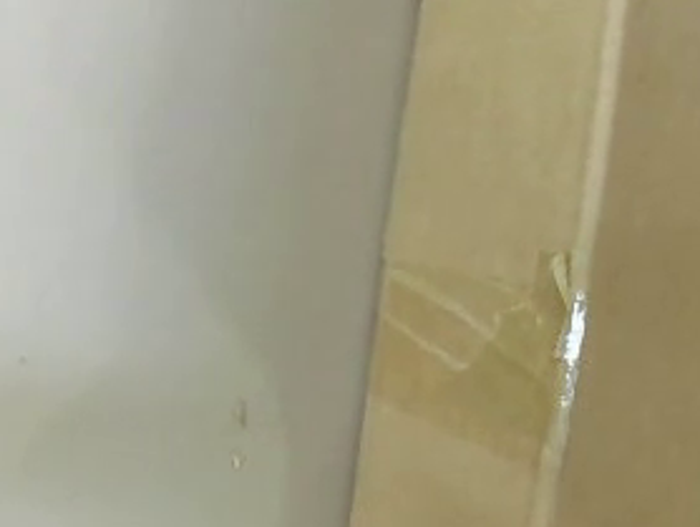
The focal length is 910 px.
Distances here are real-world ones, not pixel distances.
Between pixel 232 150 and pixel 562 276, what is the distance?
11.9 cm

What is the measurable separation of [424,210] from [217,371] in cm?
8.4

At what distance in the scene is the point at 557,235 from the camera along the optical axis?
0.230 metres

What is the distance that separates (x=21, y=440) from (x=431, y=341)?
0.129m

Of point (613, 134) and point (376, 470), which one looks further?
point (376, 470)

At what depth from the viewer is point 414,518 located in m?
0.272

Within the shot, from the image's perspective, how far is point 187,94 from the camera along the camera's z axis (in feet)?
0.929

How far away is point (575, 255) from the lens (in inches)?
8.70

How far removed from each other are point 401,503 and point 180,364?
0.083m

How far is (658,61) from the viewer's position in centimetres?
18.9

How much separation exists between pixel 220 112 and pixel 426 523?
0.144m

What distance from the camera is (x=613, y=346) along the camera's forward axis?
193 mm

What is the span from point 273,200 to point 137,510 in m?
0.109

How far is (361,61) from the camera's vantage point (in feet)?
1.023

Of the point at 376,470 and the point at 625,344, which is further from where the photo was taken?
the point at 376,470

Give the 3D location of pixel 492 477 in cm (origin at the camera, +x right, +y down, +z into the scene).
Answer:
(3.8, 5.7, 24.0)

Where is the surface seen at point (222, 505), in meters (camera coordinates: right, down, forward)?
(-0.043, 0.079, 0.293)

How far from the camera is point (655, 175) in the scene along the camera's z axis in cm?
18.1

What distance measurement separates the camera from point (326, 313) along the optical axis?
30.9cm

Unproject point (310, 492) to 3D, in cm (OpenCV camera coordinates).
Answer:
(-1.4, 7.8, 30.8)

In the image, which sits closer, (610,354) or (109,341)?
(610,354)
